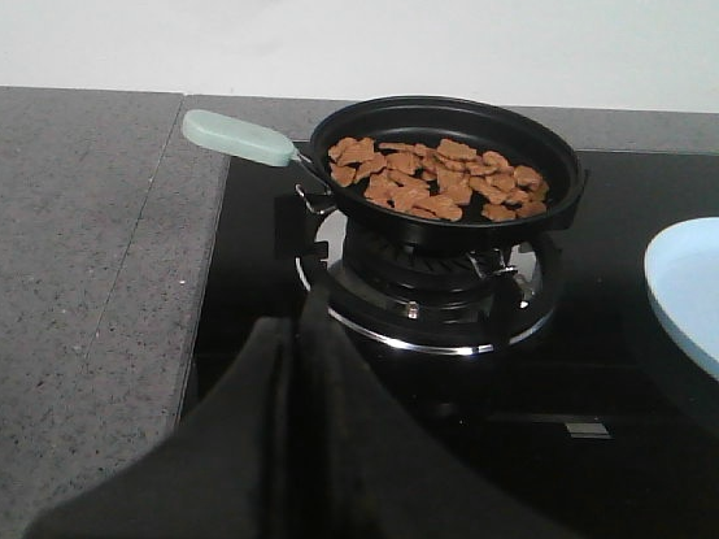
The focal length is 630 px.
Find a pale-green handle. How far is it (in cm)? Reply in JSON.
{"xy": [216, 131], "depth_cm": 34.8}
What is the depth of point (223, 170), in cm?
54.0
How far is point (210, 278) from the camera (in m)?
0.421
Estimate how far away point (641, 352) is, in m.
0.381
